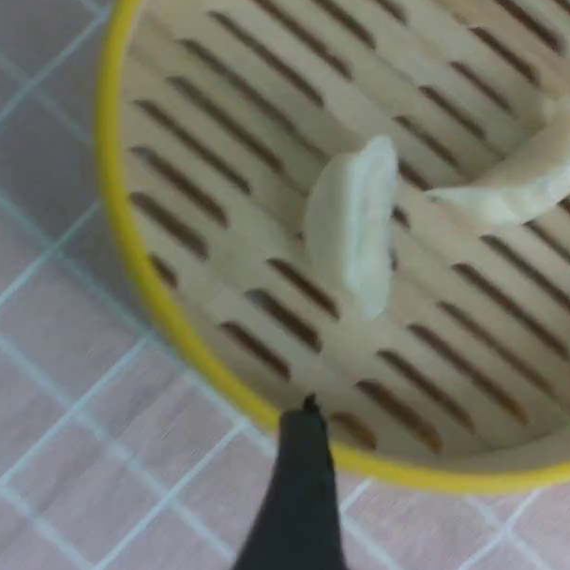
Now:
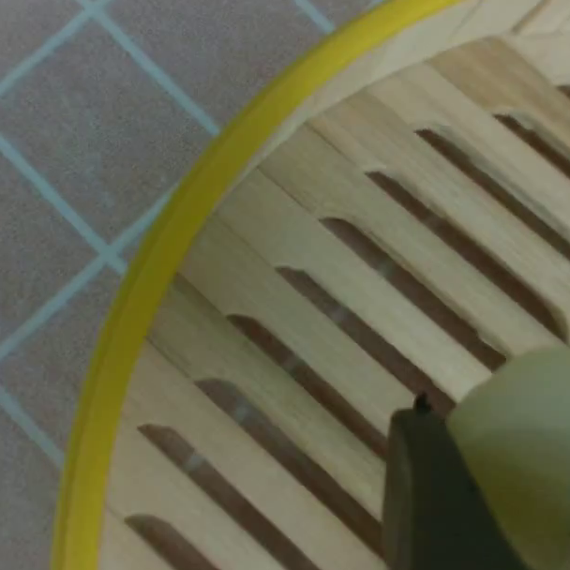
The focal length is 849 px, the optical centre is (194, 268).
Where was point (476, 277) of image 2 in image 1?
[323, 13]
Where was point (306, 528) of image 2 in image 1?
[224, 152]
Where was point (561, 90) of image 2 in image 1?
out of view
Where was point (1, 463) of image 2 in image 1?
[46, 140]
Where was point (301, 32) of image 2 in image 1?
out of view
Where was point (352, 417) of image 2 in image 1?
[251, 94]
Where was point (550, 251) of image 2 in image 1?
out of view
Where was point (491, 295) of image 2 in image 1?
[331, 23]
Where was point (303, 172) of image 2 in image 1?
out of view
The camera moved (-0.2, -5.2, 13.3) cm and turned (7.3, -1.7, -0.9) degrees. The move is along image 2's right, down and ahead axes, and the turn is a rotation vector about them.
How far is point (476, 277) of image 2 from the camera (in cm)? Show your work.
Same point in image 1: (323, 13)
Lens distortion: small
With the camera's turn undone = (323, 13) rotated by (-7.3, 1.7, 0.9) degrees = (348, 128)
Parallax in y = 128 - 277 = -149 px
Pixels from centre = 128 - 268 = -140 px
Depth = (focal length * move down - pixels from centre * move ahead) / parallax = (849 * (-5.2) - (-140) * 13.3) / (-149) = (-4414.8 - (-1862)) / (-149) = -2552.8 / (-149) = 17.1 cm
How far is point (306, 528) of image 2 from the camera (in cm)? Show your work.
Same point in image 1: (224, 152)
Lens distortion: small
With the camera's turn undone = (224, 152) rotated by (-7.3, 1.7, 0.9) degrees = (250, 261)
Parallax in y = 261 - 528 = -267 px
Pixels from centre = 261 - 268 = -7 px
Depth = (focal length * move down - pixels from centre * move ahead) / parallax = (849 * (-5.2) - (-7) * 13.3) / (-267) = (-4414.8 - (-93.1)) / (-267) = -4321.7 / (-267) = 16.2 cm
